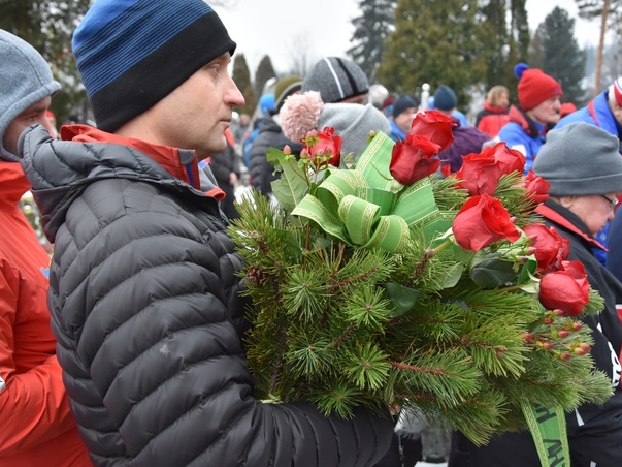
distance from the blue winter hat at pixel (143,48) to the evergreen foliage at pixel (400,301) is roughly 52.5 centimetres
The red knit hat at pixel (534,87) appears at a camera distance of 388.5 centimetres.
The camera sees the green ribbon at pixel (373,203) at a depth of 122.7 centimetres.
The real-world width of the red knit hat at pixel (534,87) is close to 22.4 centimetres.
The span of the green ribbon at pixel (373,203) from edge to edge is 19.5 centimetres.
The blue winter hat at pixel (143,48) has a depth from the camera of 131.2 centimetres.
